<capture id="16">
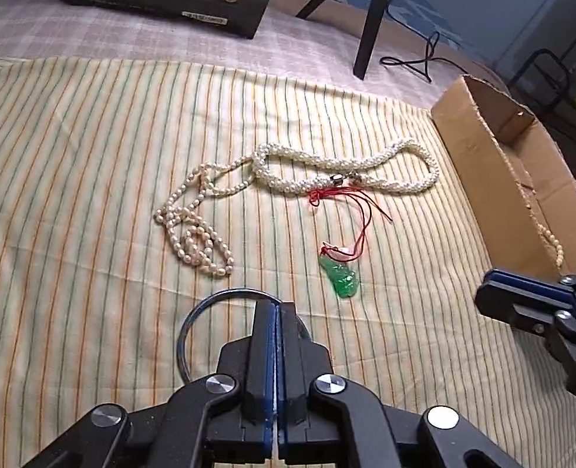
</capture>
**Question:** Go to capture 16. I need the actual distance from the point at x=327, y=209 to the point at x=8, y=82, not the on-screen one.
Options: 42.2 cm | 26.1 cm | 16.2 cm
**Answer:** 26.1 cm

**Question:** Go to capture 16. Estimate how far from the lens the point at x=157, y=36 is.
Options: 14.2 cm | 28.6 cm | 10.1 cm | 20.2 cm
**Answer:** 28.6 cm

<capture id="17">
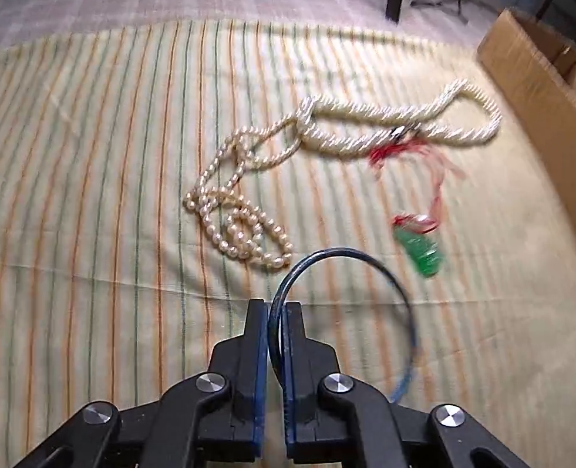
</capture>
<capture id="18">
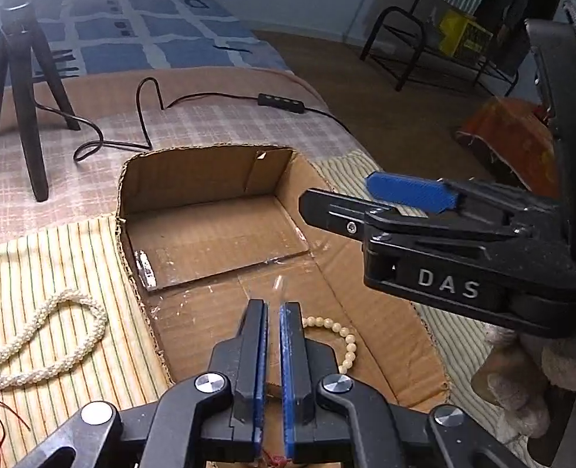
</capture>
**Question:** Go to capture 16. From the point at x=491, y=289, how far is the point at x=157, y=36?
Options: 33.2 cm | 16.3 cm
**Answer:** 33.2 cm

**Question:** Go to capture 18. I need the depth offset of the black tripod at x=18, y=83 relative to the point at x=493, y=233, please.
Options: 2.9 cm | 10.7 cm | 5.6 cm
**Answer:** 10.7 cm

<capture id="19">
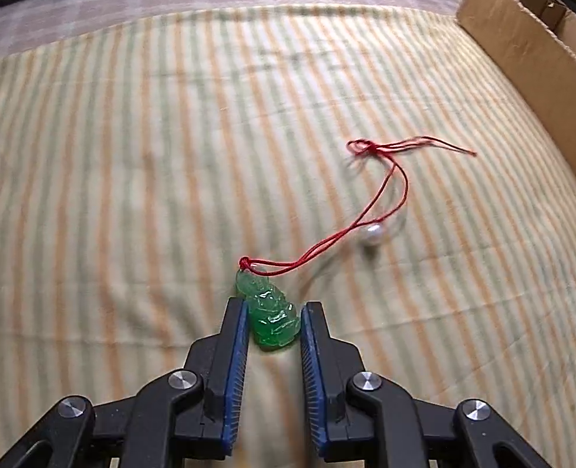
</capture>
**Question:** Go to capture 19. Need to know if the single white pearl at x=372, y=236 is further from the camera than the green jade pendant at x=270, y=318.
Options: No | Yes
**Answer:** Yes

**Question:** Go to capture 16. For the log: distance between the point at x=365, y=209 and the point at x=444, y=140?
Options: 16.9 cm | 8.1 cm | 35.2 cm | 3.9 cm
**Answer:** 16.9 cm

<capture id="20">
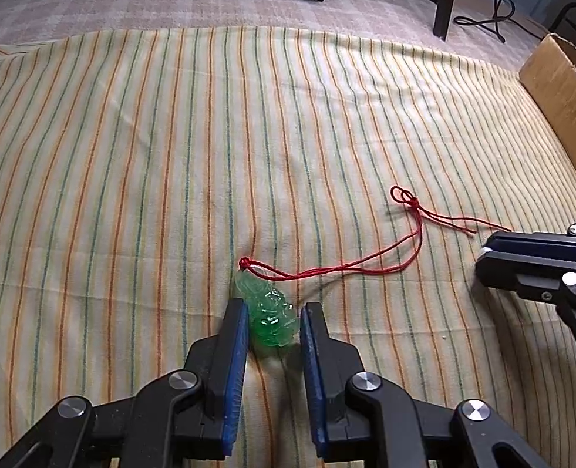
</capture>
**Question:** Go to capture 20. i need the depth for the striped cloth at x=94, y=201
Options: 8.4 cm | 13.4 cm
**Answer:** 13.4 cm

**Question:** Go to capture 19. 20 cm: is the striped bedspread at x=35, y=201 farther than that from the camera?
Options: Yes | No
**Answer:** No

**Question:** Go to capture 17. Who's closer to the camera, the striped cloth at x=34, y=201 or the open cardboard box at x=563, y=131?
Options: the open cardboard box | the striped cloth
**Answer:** the striped cloth

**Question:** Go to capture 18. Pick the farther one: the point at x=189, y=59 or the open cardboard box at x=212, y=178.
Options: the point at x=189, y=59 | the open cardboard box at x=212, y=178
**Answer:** the point at x=189, y=59

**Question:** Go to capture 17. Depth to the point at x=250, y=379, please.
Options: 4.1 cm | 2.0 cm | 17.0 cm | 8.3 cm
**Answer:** 8.3 cm

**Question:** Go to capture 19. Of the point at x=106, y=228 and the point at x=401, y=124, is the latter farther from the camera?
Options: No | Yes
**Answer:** Yes

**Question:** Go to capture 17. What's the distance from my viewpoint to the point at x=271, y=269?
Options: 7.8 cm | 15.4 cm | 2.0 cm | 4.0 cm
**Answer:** 15.4 cm

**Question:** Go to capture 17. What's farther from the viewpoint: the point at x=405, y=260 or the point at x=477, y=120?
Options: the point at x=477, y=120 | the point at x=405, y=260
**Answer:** the point at x=477, y=120

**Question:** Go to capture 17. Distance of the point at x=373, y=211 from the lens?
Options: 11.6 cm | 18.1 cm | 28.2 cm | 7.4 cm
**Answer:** 18.1 cm

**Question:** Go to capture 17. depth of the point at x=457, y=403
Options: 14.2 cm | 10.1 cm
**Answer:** 14.2 cm

